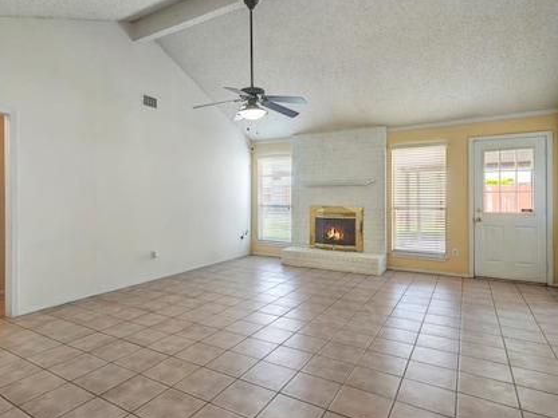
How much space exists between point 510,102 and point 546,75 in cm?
63

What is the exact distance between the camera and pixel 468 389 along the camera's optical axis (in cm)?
258

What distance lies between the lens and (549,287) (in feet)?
17.8

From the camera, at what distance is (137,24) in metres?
4.68

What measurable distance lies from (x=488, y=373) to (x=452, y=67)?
12.2 ft

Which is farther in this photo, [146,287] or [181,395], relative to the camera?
[146,287]

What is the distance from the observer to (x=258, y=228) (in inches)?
308

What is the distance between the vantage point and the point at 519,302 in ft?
15.3

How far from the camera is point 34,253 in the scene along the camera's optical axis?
372 centimetres

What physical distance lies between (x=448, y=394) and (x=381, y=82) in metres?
4.14

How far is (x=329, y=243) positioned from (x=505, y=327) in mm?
3330

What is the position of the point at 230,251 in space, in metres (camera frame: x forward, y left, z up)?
(7.12, 1.03, -0.84)

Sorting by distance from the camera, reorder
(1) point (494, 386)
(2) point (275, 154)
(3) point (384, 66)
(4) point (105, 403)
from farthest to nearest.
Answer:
(2) point (275, 154), (3) point (384, 66), (1) point (494, 386), (4) point (105, 403)

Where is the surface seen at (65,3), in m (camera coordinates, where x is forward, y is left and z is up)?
(3.39, 2.24, 2.15)

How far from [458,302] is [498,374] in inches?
74.4

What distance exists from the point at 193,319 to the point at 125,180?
227 cm

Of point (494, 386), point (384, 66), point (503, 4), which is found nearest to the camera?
point (494, 386)

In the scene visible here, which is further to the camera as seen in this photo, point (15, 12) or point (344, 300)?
point (344, 300)

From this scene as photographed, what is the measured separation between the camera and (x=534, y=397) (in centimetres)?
252

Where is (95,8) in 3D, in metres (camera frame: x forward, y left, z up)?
(3.75, 2.10, 2.30)

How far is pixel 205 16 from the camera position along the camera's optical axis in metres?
4.05

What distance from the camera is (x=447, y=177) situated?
606 cm
